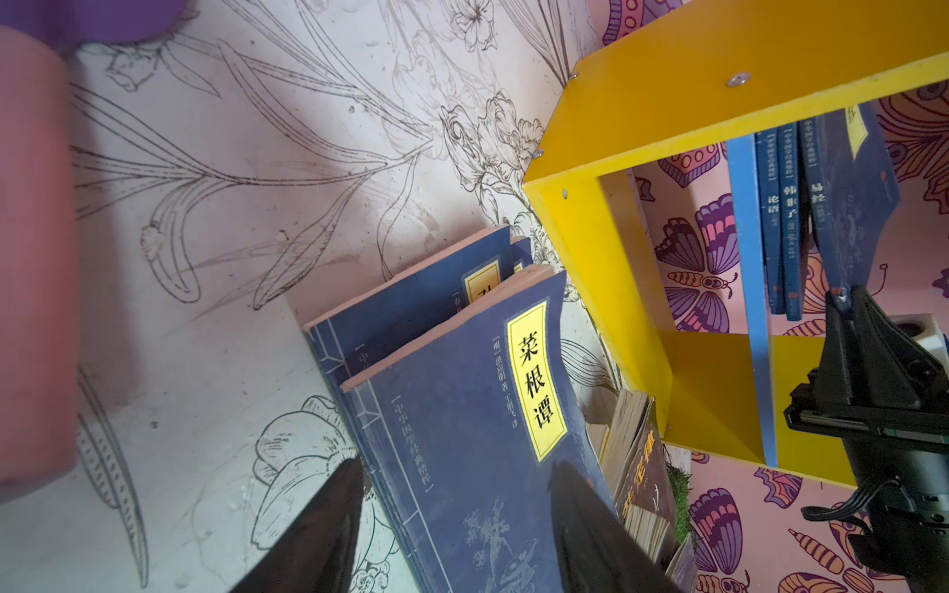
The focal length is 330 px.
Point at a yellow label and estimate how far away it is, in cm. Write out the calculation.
Position in the image: (529, 326)
Endpoints: (525, 312), (548, 453)
Size in the image = √((548 - 525)² + (453 - 312)²) = 143 px
Physical size ≈ 9.1 cm
Depth = focal length · physical size / size in the image = 330 · 9.1 / 143 = 21.0 cm
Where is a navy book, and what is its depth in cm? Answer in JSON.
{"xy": [848, 167], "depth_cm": 20.7}
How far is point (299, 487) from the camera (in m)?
0.142
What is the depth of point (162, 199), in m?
0.113
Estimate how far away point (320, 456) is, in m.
0.149
